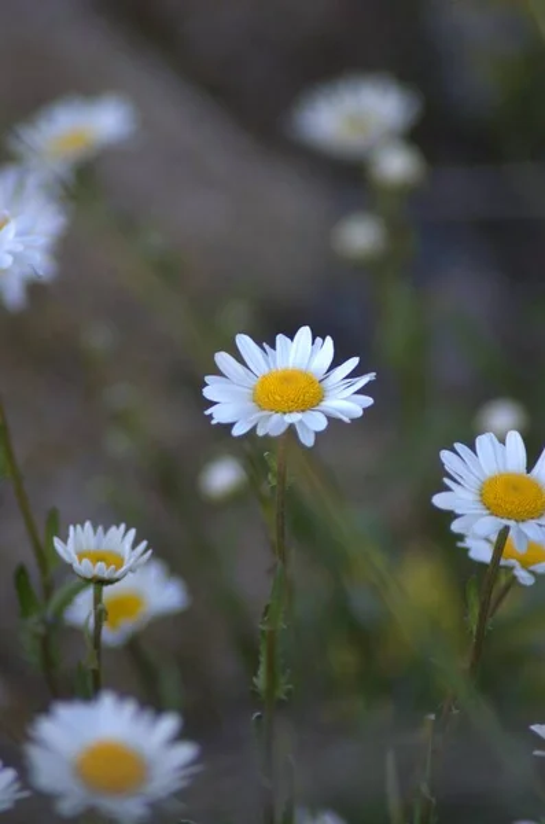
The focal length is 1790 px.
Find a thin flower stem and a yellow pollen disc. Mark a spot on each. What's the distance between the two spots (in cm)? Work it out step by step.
Thin flower stem: pixel (486, 600), depth: about 40.2 cm
Yellow pollen disc: pixel (287, 392), depth: about 41.7 cm
Gap across the image: about 6.5 cm
Depth gap = 41.7 - 40.2 = 1.5 cm
Distance = sqrt(gap across the image^2 + depth gap^2) = sqrt(6.5^2 + 1.5^2) = 6.7 cm
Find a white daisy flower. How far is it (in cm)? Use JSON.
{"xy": [284, 387], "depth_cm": 41.8}
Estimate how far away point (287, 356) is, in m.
0.437
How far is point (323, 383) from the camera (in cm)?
42.9
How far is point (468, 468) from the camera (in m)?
0.423
